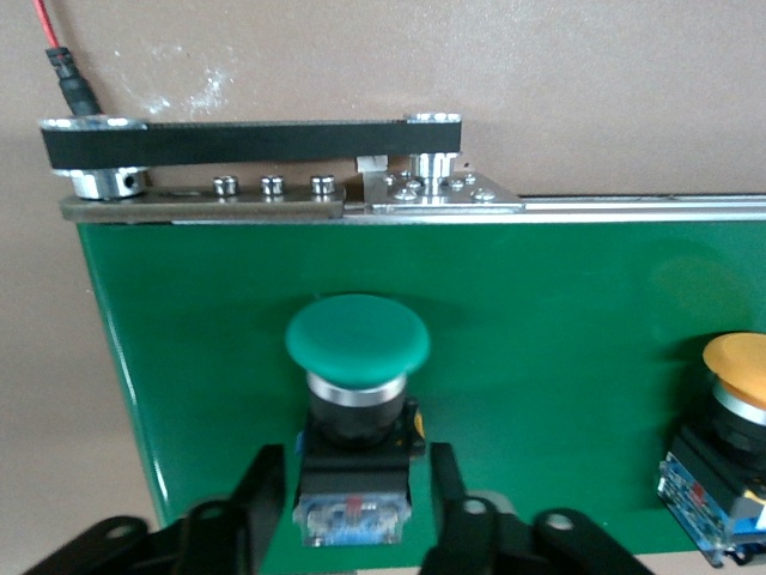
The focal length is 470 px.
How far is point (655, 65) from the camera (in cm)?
18.8
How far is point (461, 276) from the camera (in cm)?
14.3
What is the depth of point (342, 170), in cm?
19.0
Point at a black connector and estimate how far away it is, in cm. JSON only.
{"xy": [76, 89], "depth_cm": 17.1}
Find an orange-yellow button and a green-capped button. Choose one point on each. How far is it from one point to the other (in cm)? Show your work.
Orange-yellow button: at (735, 356), depth ~ 15.1 cm
Green-capped button: at (357, 340), depth ~ 13.3 cm
Difference in the image plane ~ 12.3 cm
Depth difference = 15.1 - 13.3 = 1.8 cm
Total distance = sqrt(difference in the image plane**2 + depth difference**2) = sqrt(12.3**2 + 1.8**2) = 12.4 cm
